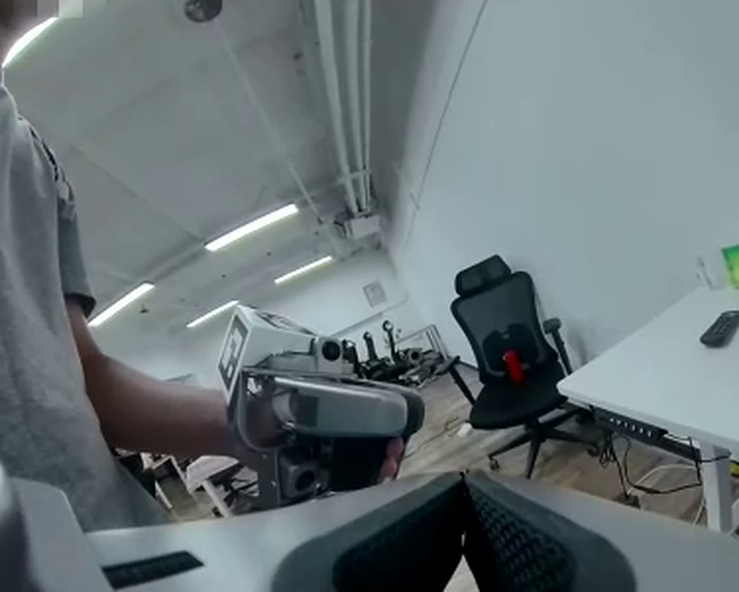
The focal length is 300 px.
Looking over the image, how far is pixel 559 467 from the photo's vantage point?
44.85 inches

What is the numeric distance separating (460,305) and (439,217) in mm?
1224

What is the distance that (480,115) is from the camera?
4.571 feet

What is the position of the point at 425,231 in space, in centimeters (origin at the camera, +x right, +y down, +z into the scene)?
(60.3, -73.5, 329.3)

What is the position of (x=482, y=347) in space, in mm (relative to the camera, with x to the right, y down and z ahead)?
(657, 302, 1646)

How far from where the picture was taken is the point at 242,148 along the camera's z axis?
3477 mm

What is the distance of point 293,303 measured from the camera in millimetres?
5311

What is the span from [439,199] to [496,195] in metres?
0.963

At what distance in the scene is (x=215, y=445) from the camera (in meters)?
0.236

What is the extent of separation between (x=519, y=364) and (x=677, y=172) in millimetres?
1253

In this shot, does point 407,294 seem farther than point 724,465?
Yes

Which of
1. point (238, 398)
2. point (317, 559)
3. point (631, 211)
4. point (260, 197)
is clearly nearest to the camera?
point (317, 559)

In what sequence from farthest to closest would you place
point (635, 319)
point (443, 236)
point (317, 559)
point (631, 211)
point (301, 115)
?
point (301, 115) > point (443, 236) > point (635, 319) > point (631, 211) > point (317, 559)

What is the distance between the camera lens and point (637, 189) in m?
0.654

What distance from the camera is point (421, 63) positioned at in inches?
70.89

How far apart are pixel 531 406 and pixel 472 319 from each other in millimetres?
675

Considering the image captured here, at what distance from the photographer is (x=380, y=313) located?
199.16 inches

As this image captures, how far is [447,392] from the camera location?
3398mm

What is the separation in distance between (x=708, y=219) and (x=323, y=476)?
991mm

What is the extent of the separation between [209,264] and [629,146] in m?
5.720

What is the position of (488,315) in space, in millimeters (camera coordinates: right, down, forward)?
(689, 111, 1642)

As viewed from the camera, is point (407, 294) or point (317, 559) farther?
point (407, 294)
